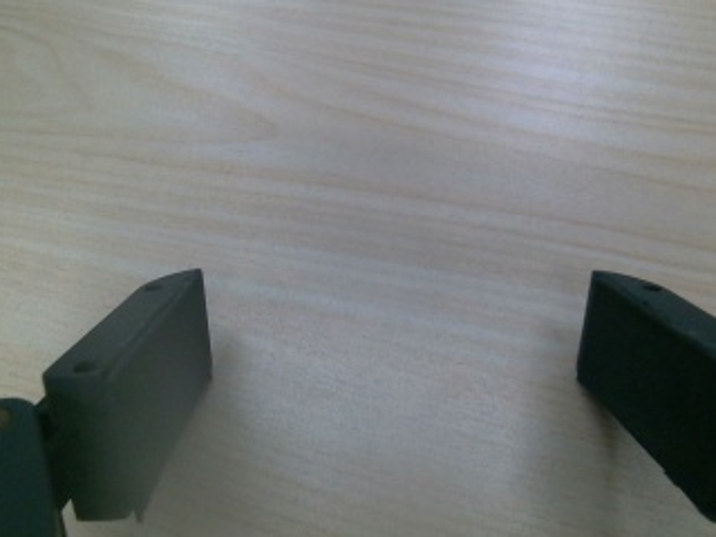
How far from the camera would you say the spot at pixel (374,171) is? No need to be exact.
Answer: 14 cm
Tell me: the spot at pixel (200,112) or the spot at pixel (79,305), which is nearer the camera?
Answer: The spot at pixel (79,305)
Next, the distance between the spot at pixel (162,412) and the spot at pixel (79,305). No need to be exact.
Answer: 6 cm
Tell me the distance between the camera and the spot at pixel (198,157). No need to be exact.
Answer: 14 cm
How far back from the lens is the spot at pixel (162,412)? No need to be exact.
Answer: 8 cm
